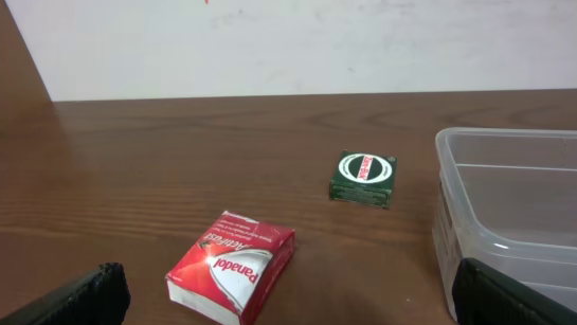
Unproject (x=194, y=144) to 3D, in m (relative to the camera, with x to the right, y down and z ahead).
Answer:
(-0.137, -0.026, 0.496)

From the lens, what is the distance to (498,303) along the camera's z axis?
0.076m

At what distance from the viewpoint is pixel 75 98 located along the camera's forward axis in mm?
676

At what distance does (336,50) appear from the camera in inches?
22.27

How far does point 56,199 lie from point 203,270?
26.4cm

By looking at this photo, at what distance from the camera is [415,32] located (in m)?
0.537

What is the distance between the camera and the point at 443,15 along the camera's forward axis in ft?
1.705

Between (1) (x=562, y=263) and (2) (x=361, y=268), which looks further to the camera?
(2) (x=361, y=268)

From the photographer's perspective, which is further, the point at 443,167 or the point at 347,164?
the point at 347,164

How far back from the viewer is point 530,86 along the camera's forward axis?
566 millimetres

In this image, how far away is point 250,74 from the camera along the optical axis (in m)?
0.606

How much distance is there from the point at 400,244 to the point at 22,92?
27.79 inches

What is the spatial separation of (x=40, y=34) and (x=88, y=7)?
0.393ft

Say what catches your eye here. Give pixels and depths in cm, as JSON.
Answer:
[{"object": "small green box", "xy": [364, 176], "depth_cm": 35.9}, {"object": "red Panadol box", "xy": [231, 269], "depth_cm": 25.8}, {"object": "white wall", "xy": [301, 29], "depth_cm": 55.3}]

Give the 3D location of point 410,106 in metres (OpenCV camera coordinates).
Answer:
(0.193, -0.089, 0.547)

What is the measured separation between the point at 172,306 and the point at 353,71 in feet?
1.496

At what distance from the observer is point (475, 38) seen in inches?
21.01

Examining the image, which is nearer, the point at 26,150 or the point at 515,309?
the point at 515,309
